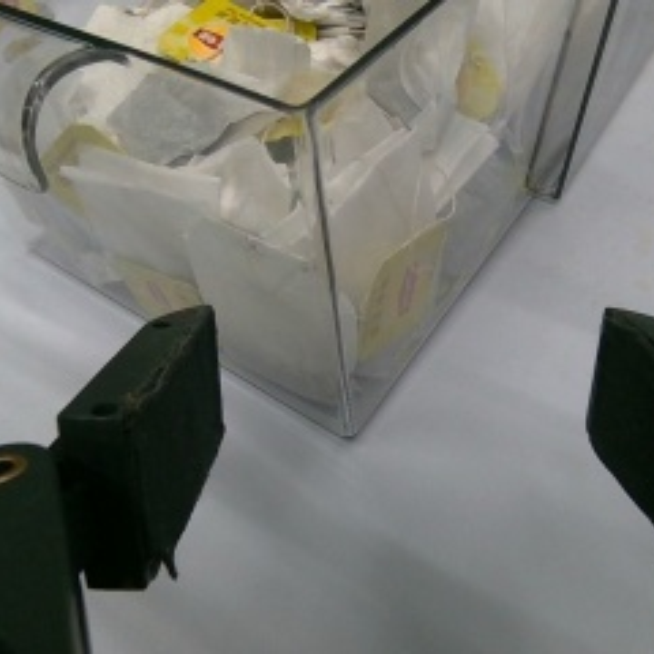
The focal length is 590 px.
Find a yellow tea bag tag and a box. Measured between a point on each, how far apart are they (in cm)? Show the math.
Yellow tea bag tag: pixel (399, 301), depth ≈ 13.9 cm
Box: pixel (246, 178), depth ≈ 13.4 cm
Gap in the image plane ≈ 4.4 cm
Depth gap = 13.9 - 13.4 = 0.5 cm
Total distance = √(gap in the image plane² + depth gap²) = √(4.4² + 0.5²) = 4.4 cm
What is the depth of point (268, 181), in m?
0.13
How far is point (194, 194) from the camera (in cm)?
12.7
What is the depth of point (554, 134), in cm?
19.5
